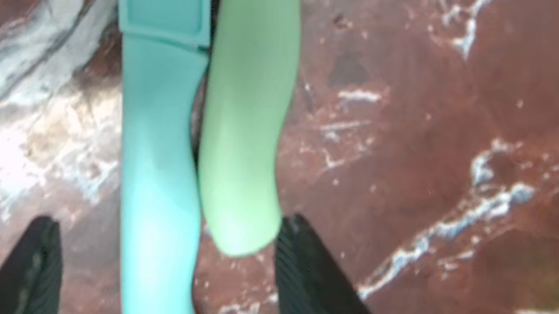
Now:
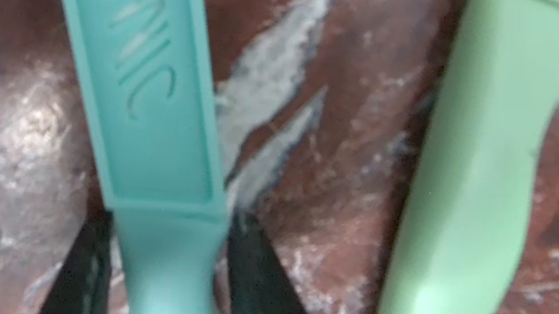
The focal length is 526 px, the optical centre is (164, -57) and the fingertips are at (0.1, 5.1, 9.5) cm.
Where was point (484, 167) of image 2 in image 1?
out of view
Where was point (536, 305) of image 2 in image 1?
[333, 143]
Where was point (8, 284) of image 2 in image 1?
out of view
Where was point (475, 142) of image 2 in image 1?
out of view
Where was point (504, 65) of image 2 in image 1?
out of view
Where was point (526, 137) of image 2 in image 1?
out of view
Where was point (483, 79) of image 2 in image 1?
out of view
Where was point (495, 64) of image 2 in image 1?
out of view
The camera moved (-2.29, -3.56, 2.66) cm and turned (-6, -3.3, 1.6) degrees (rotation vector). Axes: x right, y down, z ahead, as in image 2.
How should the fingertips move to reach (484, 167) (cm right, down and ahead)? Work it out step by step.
Same point in image 1: out of view, so can't triangulate
Depth by eye: about 8.0 cm
Right of the camera: about 4.9 cm
Down from the camera: about 3.2 cm
Offset = (right, down, depth) - fingertips = (4.9, 3.2, 8.0) - (0.1, 5.1, 9.5) = (4.8, -1.9, -1.5) cm
Between the fingers? no
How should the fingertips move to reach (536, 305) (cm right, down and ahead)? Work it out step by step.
Same point in image 1: (333, 143)
Lens distortion: small
Without the rotation = (333, 143) rotated by (6, 3.3, -1.6) degrees = (366, 80)
Disparity in y = 80 - 305 = -225 px
Pixels from centre = 80 - (-57) = 137 px
Depth = (focal length * move down - pixels from centre * move ahead) / disparity = (526 * (-3.56) - 137 * 2.66) / (-225) = (-1872.56 - 364.42) / (-225) = -2236.98 / (-225) = 9.9 cm
Right of the camera: about 7.0 cm
Down from the camera: about 6.4 cm
Offset = (right, down, depth) - fingertips = (7.0, 6.4, 9.9) - (0.1, 5.1, 9.5) = (6.9, 1.3, 0.4) cm
Between the fingers? no
